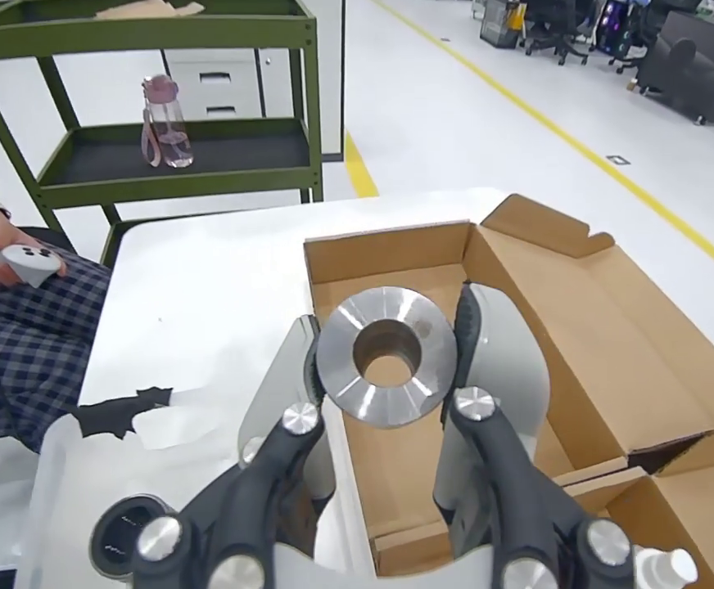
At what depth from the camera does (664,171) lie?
2106mm

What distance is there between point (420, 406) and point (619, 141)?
118.07 inches

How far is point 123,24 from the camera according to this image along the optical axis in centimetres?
77.2

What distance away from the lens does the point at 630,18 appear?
3553mm

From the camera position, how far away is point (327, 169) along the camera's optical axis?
199.9cm

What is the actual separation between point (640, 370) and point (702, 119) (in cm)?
363.4

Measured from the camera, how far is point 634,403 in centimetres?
32.0

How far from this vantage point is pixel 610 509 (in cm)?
29.5

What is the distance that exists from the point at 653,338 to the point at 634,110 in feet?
10.844

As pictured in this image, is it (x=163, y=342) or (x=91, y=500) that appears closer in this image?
(x=91, y=500)

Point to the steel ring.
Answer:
[387, 366]

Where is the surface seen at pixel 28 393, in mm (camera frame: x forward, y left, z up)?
(536, 438, -131)

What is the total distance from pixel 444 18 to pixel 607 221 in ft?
14.257

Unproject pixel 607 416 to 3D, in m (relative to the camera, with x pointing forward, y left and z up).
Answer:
(0.294, -0.203, -0.100)

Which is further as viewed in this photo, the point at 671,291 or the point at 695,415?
the point at 671,291

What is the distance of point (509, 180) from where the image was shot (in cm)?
194.7

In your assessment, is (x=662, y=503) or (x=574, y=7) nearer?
(x=662, y=503)

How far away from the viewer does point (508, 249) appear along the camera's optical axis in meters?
0.464
